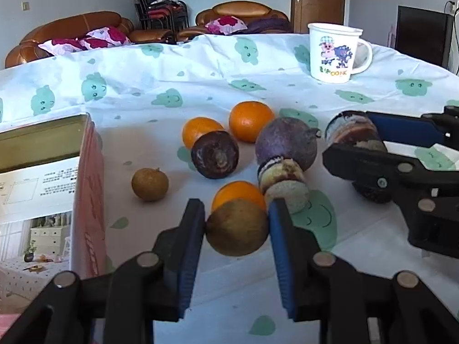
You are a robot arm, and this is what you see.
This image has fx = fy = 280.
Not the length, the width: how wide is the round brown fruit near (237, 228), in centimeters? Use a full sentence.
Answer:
The round brown fruit near (237, 228) has a width of 2.6 centimeters.
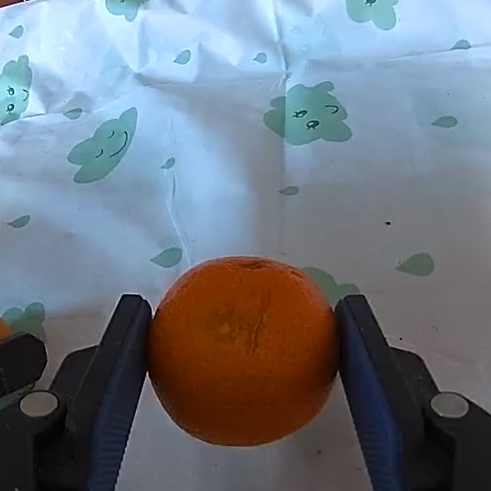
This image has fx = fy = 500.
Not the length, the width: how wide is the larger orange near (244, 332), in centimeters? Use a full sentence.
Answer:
The larger orange near (244, 332) has a width of 4.2 centimeters.
